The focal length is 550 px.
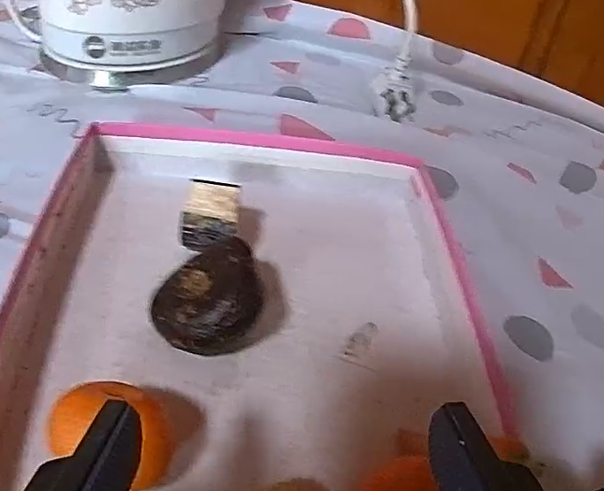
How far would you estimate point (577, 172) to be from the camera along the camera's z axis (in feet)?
1.229

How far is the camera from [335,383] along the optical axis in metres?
0.215

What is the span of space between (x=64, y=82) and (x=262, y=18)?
0.617ft

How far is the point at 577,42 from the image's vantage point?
449 millimetres

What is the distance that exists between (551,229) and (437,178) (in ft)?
0.283

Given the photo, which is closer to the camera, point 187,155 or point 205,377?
point 205,377

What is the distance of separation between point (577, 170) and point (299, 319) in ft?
0.879

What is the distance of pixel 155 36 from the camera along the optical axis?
0.354 metres

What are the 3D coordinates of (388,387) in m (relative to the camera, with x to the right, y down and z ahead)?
(0.036, 0.059, 0.218)

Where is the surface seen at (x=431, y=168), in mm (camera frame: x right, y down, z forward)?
(83, -49, 338)

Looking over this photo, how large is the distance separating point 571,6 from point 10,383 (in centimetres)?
52.0

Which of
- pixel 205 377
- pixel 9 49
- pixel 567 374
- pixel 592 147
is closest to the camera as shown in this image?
pixel 205 377

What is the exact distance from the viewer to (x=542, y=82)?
1.529 ft

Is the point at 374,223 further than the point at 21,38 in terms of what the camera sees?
No

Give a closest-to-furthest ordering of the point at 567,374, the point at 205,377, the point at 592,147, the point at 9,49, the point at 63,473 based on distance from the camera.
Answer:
the point at 63,473 → the point at 205,377 → the point at 567,374 → the point at 9,49 → the point at 592,147

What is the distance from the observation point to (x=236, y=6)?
46.0 centimetres

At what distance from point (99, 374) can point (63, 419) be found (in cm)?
5.0

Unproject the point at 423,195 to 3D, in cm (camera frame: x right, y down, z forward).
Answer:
(6.5, -2.7, 28.5)

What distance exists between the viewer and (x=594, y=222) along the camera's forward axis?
0.357 m

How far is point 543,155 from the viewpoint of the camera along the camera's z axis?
381 millimetres

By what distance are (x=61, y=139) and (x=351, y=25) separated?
274mm

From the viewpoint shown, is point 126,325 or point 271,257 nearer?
point 126,325

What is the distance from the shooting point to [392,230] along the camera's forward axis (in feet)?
0.960
